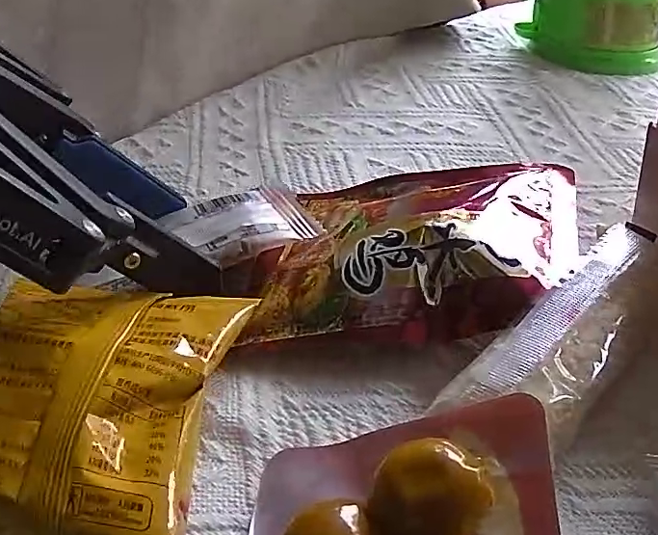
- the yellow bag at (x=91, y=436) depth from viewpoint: 0.165 metres
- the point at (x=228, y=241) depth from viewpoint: 0.233 metres
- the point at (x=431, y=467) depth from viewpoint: 0.128 metres
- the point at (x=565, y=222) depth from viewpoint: 0.231 metres
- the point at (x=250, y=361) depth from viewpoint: 0.220 metres
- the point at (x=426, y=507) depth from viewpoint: 0.125 metres
